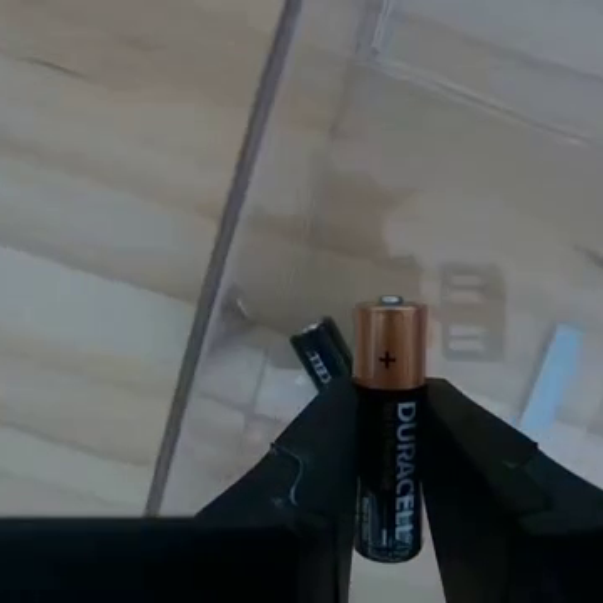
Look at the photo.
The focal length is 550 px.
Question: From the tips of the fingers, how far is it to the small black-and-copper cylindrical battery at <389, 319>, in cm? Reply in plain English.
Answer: 2.1 cm.

